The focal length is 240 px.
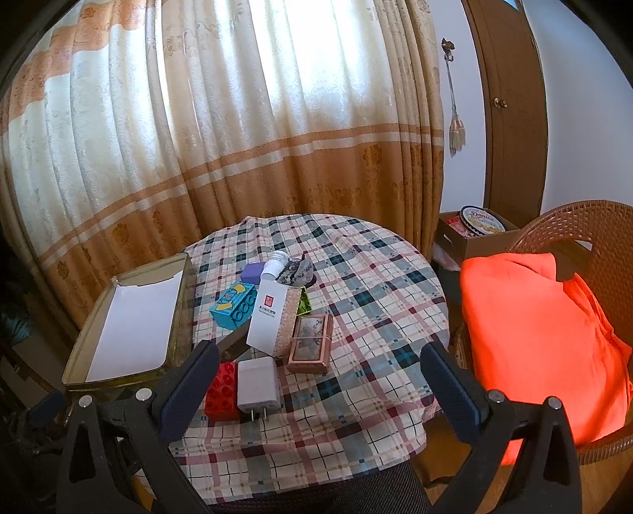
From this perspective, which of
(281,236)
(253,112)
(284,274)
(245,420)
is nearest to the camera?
(245,420)

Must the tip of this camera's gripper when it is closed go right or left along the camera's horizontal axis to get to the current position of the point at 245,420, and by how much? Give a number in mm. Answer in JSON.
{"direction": "left", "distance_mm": 70}

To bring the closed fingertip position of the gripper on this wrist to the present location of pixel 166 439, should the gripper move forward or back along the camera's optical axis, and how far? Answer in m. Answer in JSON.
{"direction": "back", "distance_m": 0.078}

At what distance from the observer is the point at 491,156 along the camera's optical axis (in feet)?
3.198

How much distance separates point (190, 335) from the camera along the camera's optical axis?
29.0 cm

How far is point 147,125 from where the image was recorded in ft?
1.642

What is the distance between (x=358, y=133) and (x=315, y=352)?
0.773m

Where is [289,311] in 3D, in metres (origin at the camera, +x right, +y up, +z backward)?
(-0.032, -0.041, -0.254)

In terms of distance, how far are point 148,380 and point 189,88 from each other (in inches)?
29.45

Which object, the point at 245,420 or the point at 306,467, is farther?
the point at 245,420

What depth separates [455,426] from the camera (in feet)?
0.211

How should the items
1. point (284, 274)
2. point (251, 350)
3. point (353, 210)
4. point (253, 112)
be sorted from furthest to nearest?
point (353, 210)
point (253, 112)
point (284, 274)
point (251, 350)

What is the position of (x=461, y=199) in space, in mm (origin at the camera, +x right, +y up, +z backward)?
(739, 382, -1072)

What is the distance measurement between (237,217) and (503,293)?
2.462ft

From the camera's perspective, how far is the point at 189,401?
70mm

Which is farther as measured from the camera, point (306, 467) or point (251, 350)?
point (251, 350)

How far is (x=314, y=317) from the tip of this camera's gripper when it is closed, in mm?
151

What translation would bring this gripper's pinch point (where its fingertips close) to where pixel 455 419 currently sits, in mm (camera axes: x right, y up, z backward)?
(48, -16, 64)

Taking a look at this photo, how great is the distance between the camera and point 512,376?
0.862 ft

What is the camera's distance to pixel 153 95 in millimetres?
448

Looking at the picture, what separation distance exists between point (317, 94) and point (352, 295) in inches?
27.21

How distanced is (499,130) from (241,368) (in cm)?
148.8

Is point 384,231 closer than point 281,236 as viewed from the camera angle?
Yes

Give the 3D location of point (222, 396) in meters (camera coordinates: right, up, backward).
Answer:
(-0.093, -0.120, -0.201)

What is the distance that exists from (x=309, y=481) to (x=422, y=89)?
1.000 m

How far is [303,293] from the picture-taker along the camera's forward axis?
0.992 ft

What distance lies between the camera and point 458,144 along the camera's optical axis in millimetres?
882
